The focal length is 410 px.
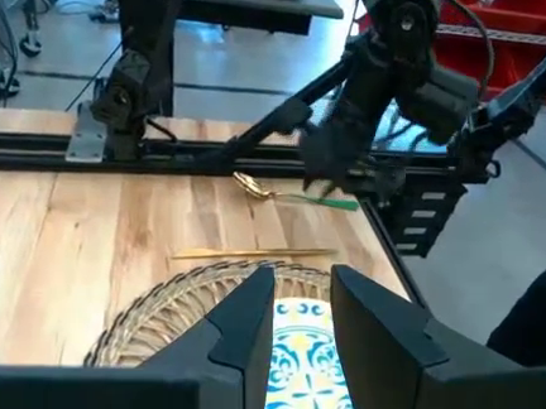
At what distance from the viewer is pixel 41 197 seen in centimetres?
54.7

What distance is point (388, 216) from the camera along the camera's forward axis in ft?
2.529

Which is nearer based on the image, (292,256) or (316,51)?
(292,256)

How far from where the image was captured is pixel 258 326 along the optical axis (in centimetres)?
7.2

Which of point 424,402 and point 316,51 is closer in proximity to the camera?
point 424,402

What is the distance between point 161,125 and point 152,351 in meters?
0.396

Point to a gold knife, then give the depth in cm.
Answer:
(253, 253), 53.2 cm

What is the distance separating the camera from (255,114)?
2405 mm

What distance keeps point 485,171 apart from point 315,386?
559 millimetres

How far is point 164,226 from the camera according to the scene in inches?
21.47

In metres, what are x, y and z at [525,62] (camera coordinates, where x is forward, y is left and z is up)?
(2.085, -1.271, 0.716)

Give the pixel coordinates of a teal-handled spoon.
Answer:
[295, 196]

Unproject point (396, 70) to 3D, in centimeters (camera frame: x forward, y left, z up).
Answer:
(43.4, -12.9, 14.1)

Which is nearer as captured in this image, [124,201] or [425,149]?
[124,201]

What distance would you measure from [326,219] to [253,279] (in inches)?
20.84

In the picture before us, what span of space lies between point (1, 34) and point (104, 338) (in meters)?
2.275

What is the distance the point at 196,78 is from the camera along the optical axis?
2631 millimetres

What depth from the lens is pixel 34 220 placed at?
0.512 m

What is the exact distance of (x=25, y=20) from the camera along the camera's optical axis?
248.6 cm
